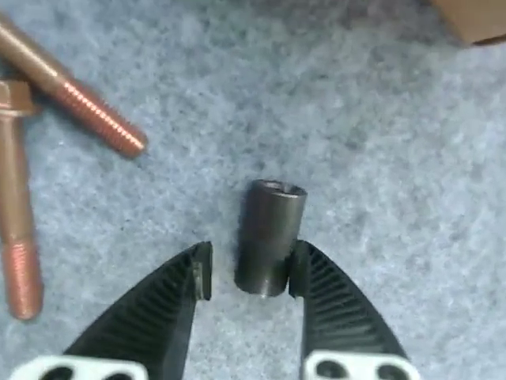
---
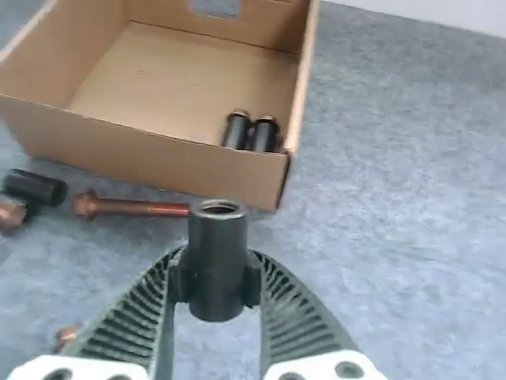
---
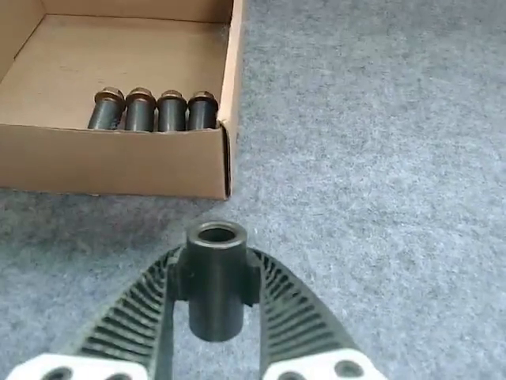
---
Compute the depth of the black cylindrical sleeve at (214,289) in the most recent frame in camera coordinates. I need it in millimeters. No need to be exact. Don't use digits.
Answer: one hundred eleven millimetres
